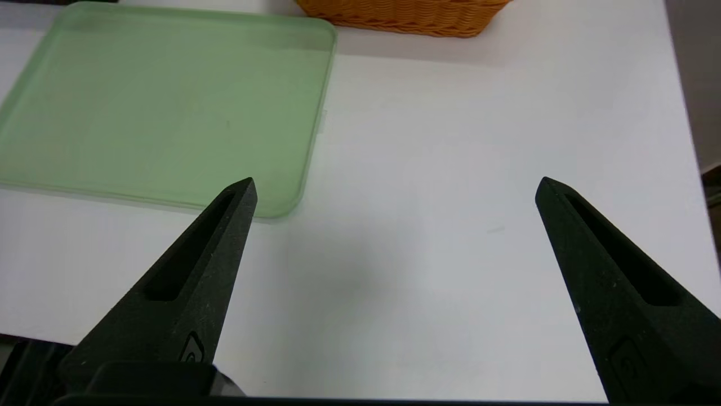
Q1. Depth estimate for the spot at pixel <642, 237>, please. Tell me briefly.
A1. 34.7 cm, roughly.

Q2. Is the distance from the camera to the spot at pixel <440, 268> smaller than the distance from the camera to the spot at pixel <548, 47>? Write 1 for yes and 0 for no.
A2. 1

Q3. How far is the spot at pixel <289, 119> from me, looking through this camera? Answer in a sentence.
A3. The spot at pixel <289, 119> sits about 40.9 cm away.

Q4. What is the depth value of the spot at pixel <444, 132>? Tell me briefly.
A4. About 39.8 cm.

